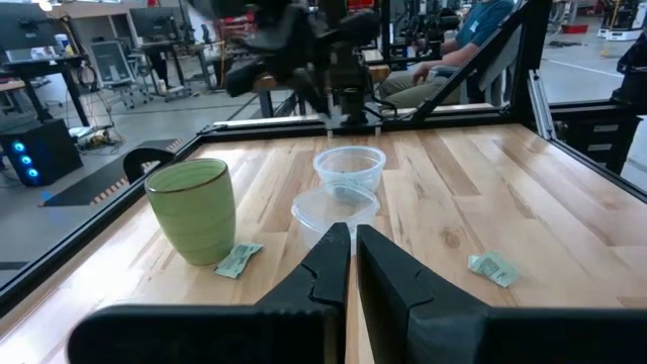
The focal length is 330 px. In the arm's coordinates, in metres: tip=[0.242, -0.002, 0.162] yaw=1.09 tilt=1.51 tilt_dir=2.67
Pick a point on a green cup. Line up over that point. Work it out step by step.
Green cup: pixel (192, 210)
Where the gripper would land: below the image
Error right in the image ≈ -0.163 m
Error up in the image ≈ 0.213 m
Image right, in the arm's axes = (cos(yaw), sin(yaw)) = (cos(1.09), sin(1.09)) = (0.462, 0.887)
Image up, in the arm's axes = (-sin(yaw), cos(yaw)) = (-0.887, 0.462)
Move = error right × image right + error up × image up = -0.163 × (0.462, 0.887) + 0.213 × (-0.887, 0.462) = (-0.264, -0.046) m
Goal = tip + move = (0.242, -0.002) + (-0.264, -0.046) = (-0.022, -0.048) m
Distance to move = √((-0.264)² + (-0.046)²) = 0.268 m
Lined up already (within 0.02 m)? 0.268 ≥ 0.02, so no
